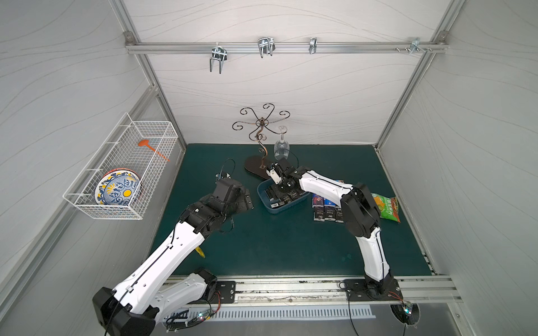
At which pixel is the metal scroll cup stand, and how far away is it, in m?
(257, 135), 0.959 m
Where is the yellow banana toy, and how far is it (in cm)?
(198, 249), 80.1 cm
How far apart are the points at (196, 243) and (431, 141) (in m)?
0.975
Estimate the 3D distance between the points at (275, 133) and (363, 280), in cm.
65.6
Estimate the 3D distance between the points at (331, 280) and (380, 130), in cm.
86.7
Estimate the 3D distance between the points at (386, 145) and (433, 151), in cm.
37.3
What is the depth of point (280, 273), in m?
0.798
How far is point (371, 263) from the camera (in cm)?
62.1
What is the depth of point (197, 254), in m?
0.802
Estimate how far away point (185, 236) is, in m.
0.464
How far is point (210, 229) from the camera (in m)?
0.498
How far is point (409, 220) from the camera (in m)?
0.992
